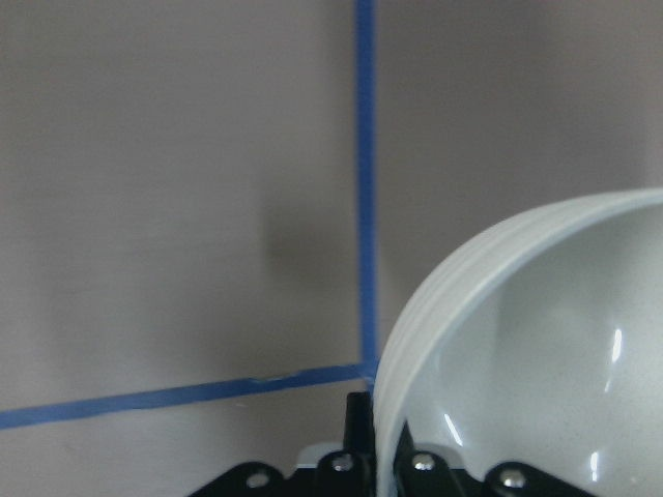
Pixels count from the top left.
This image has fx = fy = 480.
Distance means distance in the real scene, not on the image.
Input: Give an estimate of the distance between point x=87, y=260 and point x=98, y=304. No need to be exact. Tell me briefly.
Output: From point x=87, y=260 to point x=98, y=304 it is 1 inch.
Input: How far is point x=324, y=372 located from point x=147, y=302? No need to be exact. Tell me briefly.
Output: Point x=324, y=372 and point x=147, y=302 sit about 4 inches from each other.
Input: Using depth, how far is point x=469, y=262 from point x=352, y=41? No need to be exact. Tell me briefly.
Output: The distance separating point x=469, y=262 and point x=352, y=41 is roughly 5 inches.
